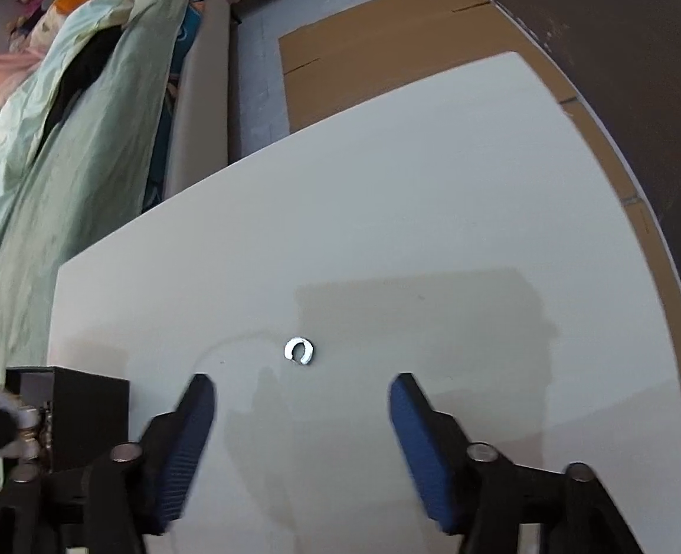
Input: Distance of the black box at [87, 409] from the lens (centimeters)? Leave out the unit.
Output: 16.8
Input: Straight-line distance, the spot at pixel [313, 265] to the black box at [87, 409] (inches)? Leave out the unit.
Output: 6.3
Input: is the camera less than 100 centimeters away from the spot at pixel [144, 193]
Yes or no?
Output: yes
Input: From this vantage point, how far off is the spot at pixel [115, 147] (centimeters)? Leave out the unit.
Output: 42.5
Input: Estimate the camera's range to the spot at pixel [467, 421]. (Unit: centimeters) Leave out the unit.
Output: 12.8
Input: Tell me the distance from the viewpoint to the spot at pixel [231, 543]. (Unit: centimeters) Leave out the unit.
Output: 14.4
